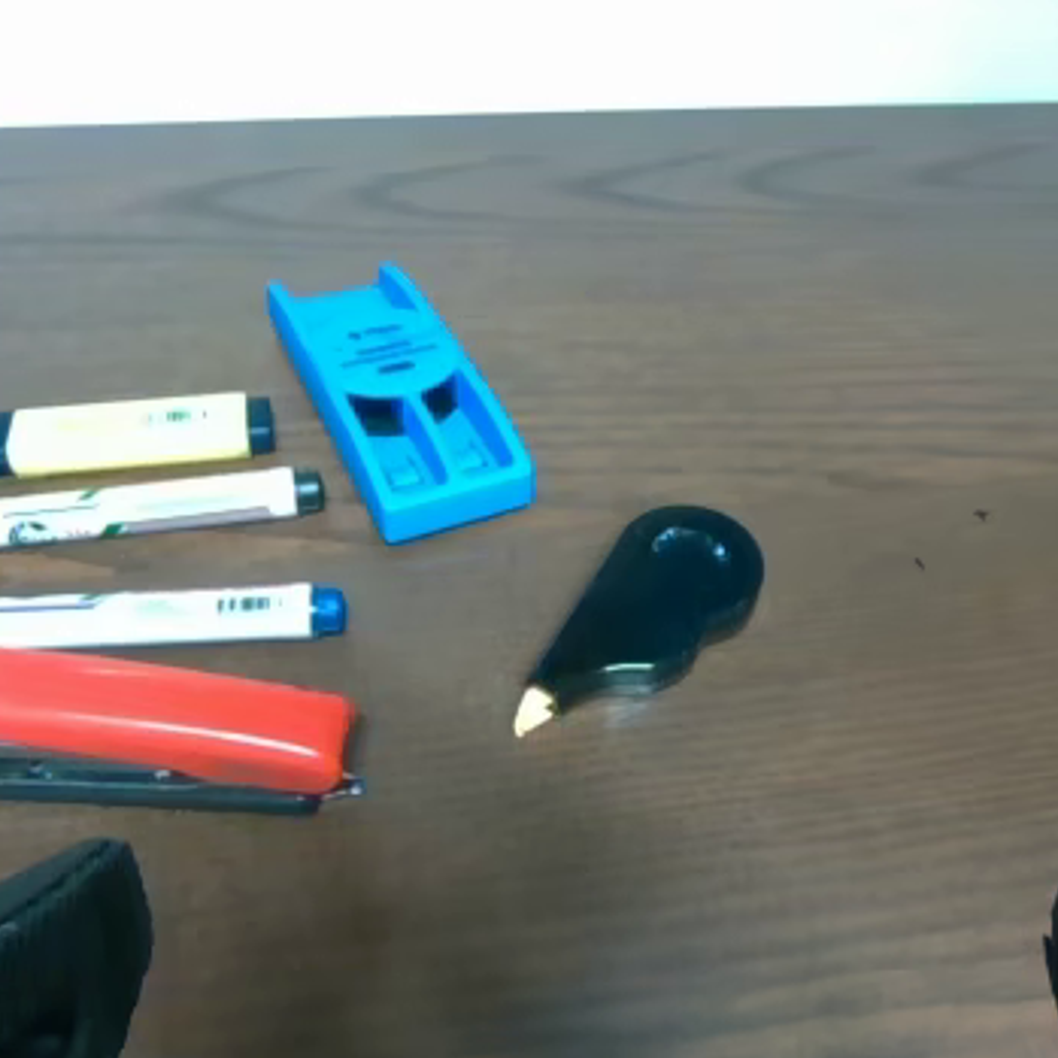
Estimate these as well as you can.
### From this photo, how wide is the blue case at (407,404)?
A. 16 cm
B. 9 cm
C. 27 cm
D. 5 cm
D

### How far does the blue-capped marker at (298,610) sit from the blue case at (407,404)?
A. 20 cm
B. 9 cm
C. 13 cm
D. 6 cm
B

